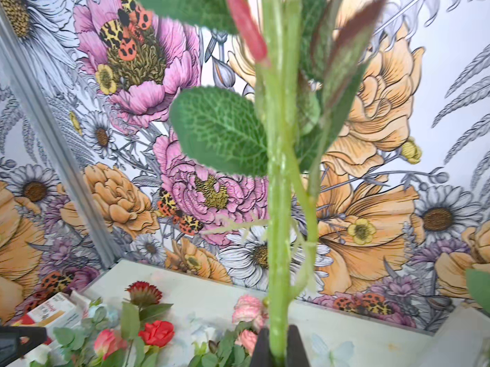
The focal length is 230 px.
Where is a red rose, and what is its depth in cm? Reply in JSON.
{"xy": [156, 334], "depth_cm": 55.4}
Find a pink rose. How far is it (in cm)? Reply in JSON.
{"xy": [108, 343], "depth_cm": 53.8}
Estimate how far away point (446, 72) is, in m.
0.352
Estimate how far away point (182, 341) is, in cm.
58.7
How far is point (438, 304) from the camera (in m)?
0.554
